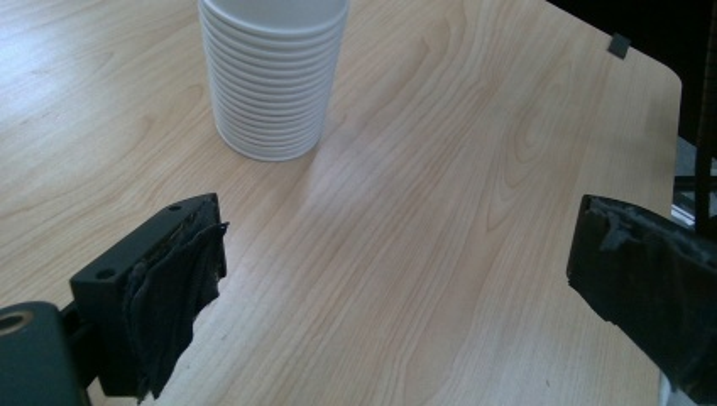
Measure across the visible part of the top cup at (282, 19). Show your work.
Real size ~ 5.2 cm
Opposite edges: (222, 19), (339, 19)
Size in pixels = 339 - 222 = 117 px
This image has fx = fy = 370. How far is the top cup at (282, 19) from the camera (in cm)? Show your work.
Depth = focal length * real size / size in pixels = 370 * 5.2 / 117 = 16.4 cm
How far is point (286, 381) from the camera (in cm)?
17.5
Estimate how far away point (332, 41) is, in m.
0.181
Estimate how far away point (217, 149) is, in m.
0.233
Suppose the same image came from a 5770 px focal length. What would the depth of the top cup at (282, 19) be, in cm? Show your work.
Depth = focal length * real size / size in pixels = 5770 * 5.2 / 117 = 256.4 cm
